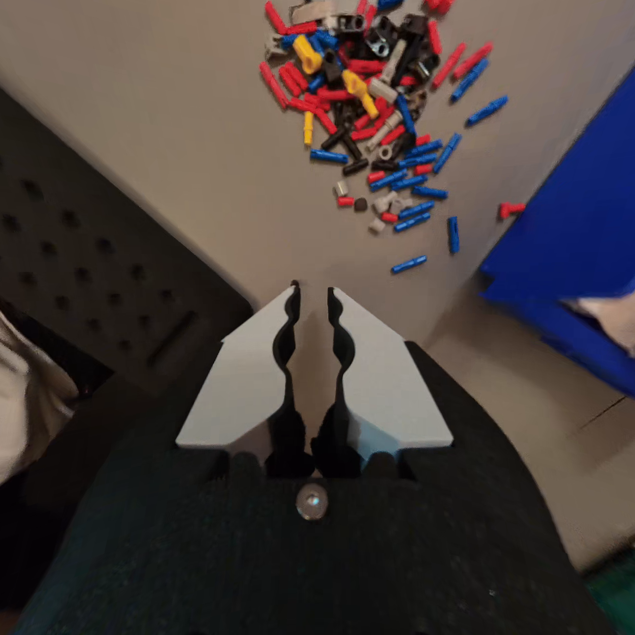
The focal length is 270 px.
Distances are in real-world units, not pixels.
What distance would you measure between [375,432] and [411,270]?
0.151 meters

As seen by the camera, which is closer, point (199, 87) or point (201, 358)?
point (201, 358)

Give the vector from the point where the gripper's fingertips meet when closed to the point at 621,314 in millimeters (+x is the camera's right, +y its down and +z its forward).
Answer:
(191, 13, 14)

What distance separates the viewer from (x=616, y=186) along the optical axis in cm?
12.1

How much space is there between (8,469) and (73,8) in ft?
1.149

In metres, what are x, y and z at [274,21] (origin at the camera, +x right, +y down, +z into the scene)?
(-0.023, -0.159, 0.143)

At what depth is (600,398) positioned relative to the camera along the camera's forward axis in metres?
0.236

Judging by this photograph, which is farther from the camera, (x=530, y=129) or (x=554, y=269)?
(x=530, y=129)

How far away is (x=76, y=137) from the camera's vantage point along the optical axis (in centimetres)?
15.6

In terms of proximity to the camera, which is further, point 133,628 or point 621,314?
point 621,314

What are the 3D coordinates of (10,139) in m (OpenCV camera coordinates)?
(-0.161, -0.094, 0.140)

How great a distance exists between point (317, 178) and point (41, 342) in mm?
279

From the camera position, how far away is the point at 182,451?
0.062 meters

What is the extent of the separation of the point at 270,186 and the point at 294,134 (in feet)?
0.109

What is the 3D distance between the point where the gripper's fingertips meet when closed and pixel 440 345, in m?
0.121

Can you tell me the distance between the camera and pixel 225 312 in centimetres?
17.6

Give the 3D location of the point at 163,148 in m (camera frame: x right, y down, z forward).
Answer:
(-0.093, -0.102, 0.161)

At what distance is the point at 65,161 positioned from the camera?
0.489ft

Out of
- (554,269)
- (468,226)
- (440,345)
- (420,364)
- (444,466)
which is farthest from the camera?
(440,345)

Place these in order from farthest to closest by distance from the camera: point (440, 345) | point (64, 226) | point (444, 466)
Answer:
point (440, 345), point (64, 226), point (444, 466)

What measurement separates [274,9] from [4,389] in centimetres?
31.7

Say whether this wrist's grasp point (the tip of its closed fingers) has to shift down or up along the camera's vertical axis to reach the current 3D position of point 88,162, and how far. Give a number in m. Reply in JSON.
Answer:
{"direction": "up", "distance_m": 0.079}

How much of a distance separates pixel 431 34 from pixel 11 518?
512 mm

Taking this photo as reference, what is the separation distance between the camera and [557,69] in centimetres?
16.0

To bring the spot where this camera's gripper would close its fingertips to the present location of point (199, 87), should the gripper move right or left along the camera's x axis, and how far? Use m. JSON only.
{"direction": "left", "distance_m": 0.067}

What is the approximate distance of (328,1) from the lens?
14.1 centimetres

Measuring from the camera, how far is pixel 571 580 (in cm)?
4.3
